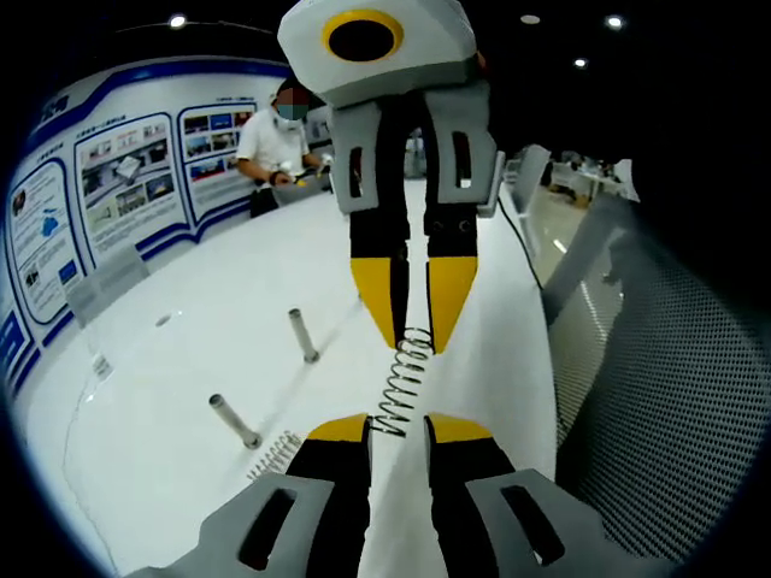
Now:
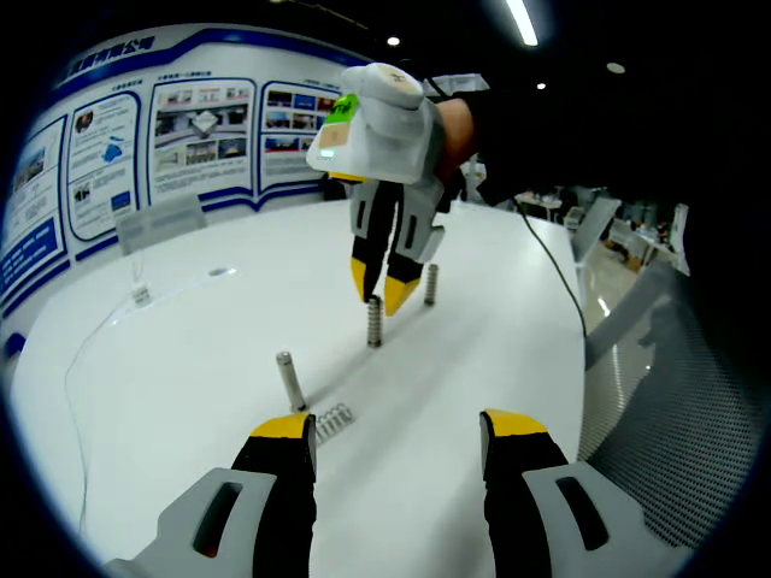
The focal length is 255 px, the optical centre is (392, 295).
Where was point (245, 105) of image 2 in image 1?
[163, 140]
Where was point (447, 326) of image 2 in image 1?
hidden
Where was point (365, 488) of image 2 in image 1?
hidden
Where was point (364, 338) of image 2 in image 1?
[301, 355]
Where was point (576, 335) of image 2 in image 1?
[529, 292]
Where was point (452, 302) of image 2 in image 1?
hidden
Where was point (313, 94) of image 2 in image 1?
[228, 111]
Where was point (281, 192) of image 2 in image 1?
[215, 218]
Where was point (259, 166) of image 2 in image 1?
[190, 197]
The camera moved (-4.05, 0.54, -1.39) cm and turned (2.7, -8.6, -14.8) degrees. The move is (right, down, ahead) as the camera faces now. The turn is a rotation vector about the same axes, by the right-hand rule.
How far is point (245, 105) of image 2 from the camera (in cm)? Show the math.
Match in image 1: (163, 140)
Lens distortion: too large to triangulate
Depth by eye ≈ 141.5 cm
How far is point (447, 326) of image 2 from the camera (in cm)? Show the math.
Match in image 1: hidden, so can't triangulate
Depth by eye ≈ 30.7 cm
